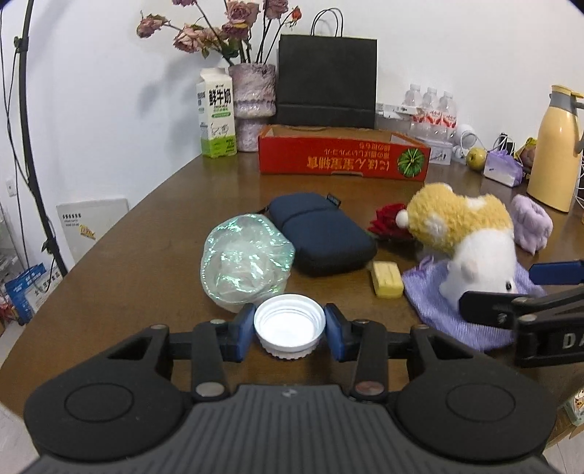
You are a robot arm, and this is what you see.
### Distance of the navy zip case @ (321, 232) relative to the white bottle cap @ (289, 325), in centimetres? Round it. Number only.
12

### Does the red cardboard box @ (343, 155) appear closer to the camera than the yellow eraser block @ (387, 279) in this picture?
Nope.

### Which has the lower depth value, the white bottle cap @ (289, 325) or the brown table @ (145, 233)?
white bottle cap

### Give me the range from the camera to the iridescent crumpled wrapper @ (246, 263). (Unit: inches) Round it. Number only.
6

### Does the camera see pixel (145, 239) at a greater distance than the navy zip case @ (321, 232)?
Yep.

